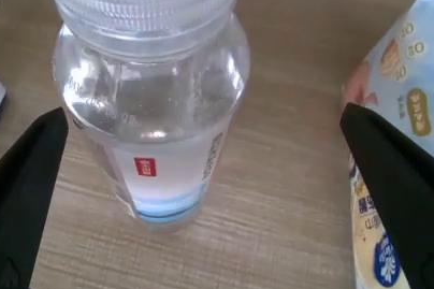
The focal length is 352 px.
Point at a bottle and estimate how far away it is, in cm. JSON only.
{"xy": [150, 83], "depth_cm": 8.9}
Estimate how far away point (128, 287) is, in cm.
21.4
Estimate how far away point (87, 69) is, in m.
0.091
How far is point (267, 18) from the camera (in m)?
0.286
